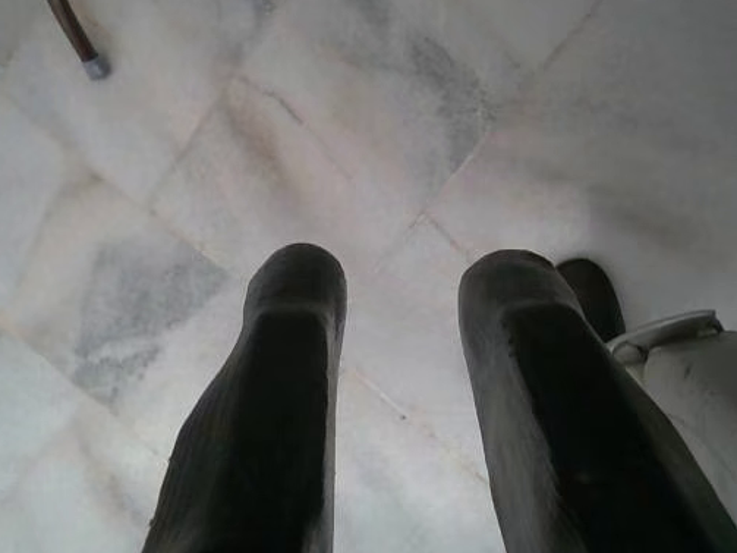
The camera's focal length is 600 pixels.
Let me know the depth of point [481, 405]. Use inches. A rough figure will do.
4 inches

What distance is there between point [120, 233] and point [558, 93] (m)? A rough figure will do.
0.47 meters

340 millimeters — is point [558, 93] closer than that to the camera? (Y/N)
N

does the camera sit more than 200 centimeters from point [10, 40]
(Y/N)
N

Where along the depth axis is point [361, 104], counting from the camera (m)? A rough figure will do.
0.59 meters

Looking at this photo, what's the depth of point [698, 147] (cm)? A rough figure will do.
53 centimeters

